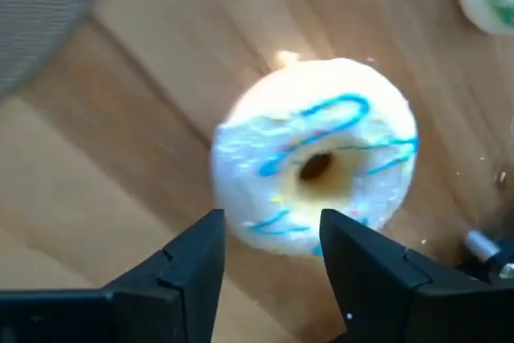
What direction, left or right, puts the gripper in line with the green mini donut at (509, 8)? Answer in JSON.
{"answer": "right"}
Along the approach direction, how far must the gripper still advance to reach the green mini donut at (509, 8) (centimeters)? Answer in JSON.
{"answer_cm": 3.2}
